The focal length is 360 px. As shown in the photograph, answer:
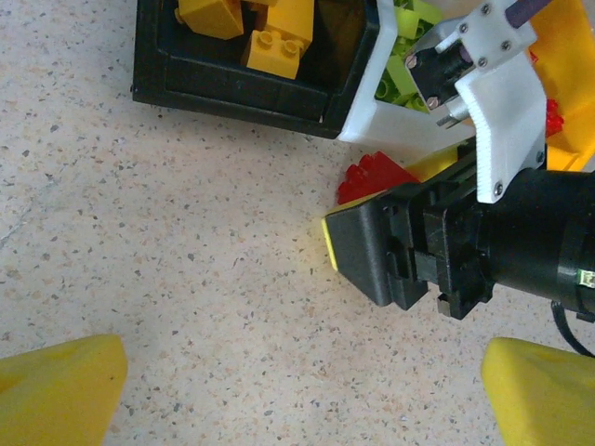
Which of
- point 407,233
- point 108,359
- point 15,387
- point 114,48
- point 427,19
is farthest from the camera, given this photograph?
point 427,19

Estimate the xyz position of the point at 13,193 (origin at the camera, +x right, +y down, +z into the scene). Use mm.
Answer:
(-136, -14, 171)

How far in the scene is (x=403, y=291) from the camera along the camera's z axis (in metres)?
0.179

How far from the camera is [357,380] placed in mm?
217

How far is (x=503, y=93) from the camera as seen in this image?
0.463 ft

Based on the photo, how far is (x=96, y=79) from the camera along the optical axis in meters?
0.202

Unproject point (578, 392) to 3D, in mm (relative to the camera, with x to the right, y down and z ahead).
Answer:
(49, 30, 63)

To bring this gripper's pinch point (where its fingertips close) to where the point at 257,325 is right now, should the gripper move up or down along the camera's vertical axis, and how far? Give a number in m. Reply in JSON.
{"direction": "down", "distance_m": 0.023}

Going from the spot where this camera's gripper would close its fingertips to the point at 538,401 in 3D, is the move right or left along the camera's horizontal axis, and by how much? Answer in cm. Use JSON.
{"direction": "right", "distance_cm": 4.7}

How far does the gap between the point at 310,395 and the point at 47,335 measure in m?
0.135

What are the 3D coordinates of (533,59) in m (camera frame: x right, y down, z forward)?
(0.233, -0.161, 0.353)

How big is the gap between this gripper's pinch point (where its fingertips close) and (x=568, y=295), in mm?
111

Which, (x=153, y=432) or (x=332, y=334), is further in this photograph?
(x=332, y=334)

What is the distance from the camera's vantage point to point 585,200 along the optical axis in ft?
0.432

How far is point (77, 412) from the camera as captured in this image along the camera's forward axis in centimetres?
7.7

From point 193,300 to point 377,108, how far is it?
0.155 metres

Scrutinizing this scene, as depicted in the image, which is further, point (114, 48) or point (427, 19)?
point (427, 19)

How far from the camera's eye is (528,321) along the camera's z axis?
0.294 metres

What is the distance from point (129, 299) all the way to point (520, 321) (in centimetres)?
28.9

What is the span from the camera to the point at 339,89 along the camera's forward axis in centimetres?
21.0

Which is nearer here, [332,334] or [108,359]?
[108,359]

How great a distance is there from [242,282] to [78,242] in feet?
0.278

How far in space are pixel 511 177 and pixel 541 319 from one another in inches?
8.36

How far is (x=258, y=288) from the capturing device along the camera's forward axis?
0.208 metres

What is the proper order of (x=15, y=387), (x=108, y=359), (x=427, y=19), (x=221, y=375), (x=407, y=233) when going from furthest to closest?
(x=427, y=19), (x=221, y=375), (x=407, y=233), (x=108, y=359), (x=15, y=387)

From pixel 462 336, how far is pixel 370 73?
0.193 metres

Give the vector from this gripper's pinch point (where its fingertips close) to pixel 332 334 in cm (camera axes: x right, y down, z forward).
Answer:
(2.0, 3.4, 12.6)
